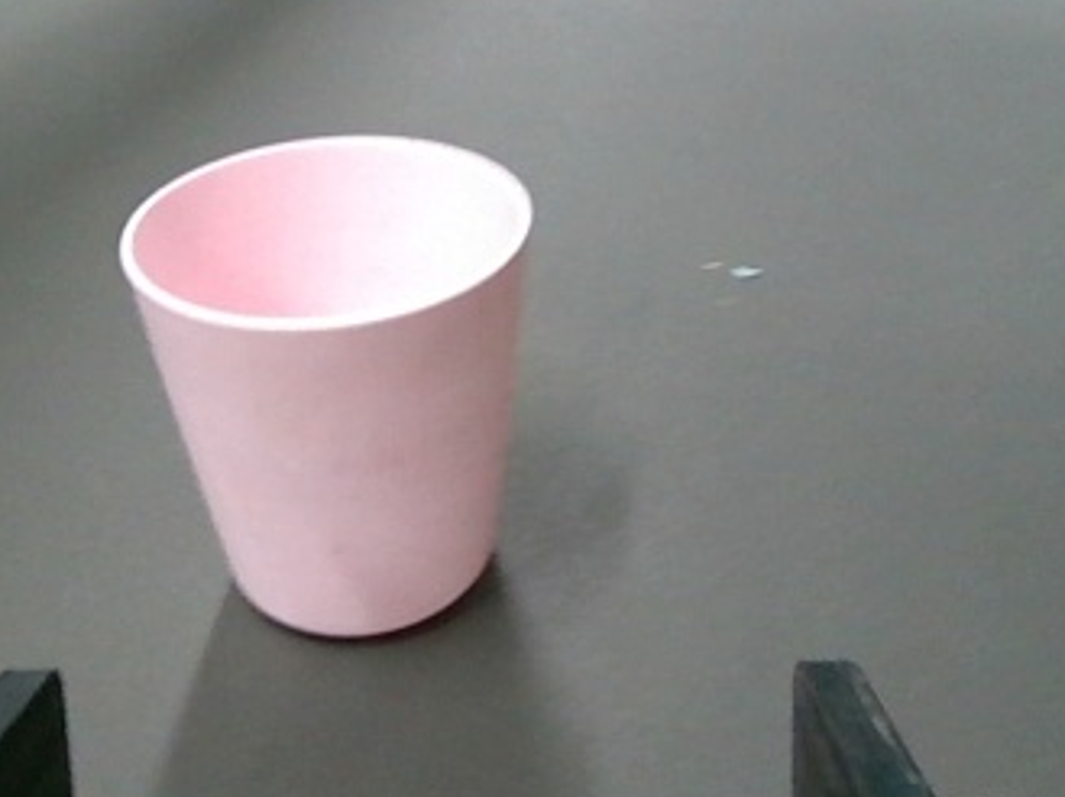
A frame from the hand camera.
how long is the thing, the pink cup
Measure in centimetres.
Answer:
10.2 cm.
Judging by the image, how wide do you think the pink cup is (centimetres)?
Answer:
6.3 cm.
